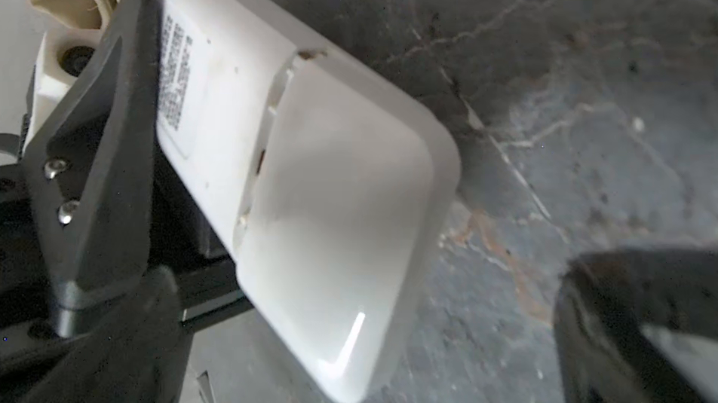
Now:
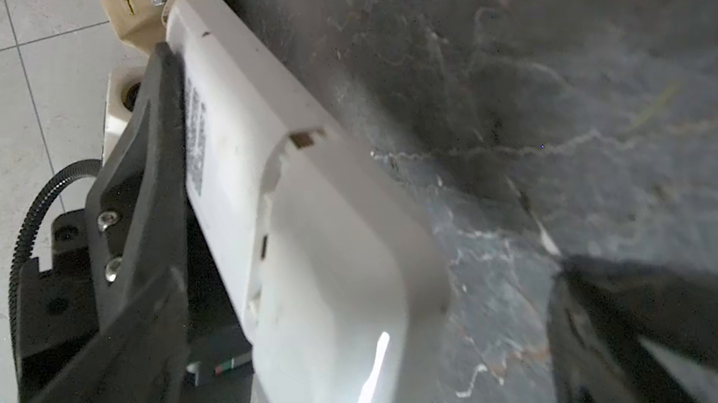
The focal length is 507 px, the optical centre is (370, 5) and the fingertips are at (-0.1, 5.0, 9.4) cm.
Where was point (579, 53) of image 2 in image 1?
out of view
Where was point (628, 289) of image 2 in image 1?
[541, 138]
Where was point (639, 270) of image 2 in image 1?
[551, 117]
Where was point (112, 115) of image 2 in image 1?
[47, 75]
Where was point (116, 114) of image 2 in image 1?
[51, 74]
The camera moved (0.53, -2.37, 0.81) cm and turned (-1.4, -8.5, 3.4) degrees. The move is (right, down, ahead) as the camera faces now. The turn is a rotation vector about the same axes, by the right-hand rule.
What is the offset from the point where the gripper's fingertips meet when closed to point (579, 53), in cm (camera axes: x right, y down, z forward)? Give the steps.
In image 1: out of view, so can't triangulate
Estimated depth ≈ 7.8 cm
Right of the camera = (x - centre x) × depth / focal length = (579 - 370) × 7.8 / 507 = 3.2 cm
Down from the camera = (y - centre y) × depth / focal length = (53 - 5) × 7.8 / 507 = 0.7 cm
From the fingertips = (right, down, depth) - fingertips = (3.2, 0.7, 7.8) - (-0.1, 5.0, 9.4) = (3.3, -4.3, -1.6) cm
Would closing now pinch that exact spot? no
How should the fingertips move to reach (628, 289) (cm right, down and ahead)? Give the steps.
In image 1: (541, 138)
Lens distortion: small
Corrected for the turn = (541, 138) rotated by (1.4, 8.5, -3.4) degrees = (636, 120)
Parallax in y = 120 - 289 = -169 px
Pixels from centre = 120 - 5 = 115 px
Depth = (focal length × move down - pixels from centre × move ahead) / parallax = (507 × (-2.37) - 115 × 0.81) / (-169) = (-1201.59 - 93.15) / (-169) = -1294.74 / (-169) = 7.7 cm
Right of the camera ≈ 3.9 cm
Down from the camera ≈ 4.0 cm
From the fingertips = (right, down, depth) - fingertips = (3.9, 4.0, 7.7) - (-0.1, 5.0, 9.4) = (4.0, -1.0, -1.7) cm
Would closing now pinch that exact spot? maybe
